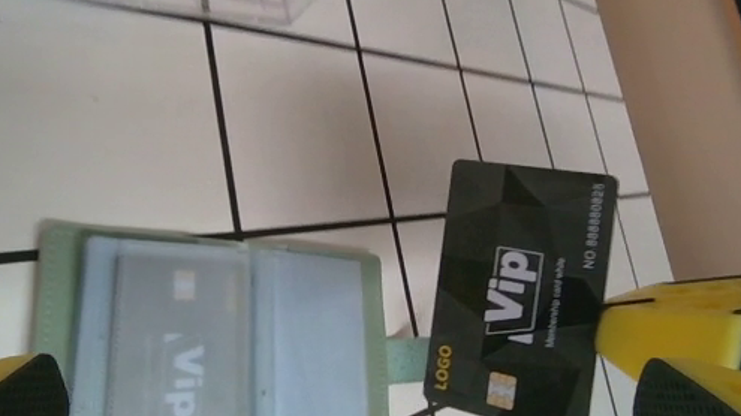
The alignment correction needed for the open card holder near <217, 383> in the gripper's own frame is 5 centimeters left and 10 centimeters down.
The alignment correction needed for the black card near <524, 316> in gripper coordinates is 6 centimeters right and 5 centimeters down.
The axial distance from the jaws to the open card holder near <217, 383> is 9 centimeters.
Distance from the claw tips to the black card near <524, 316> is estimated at 11 centimeters.
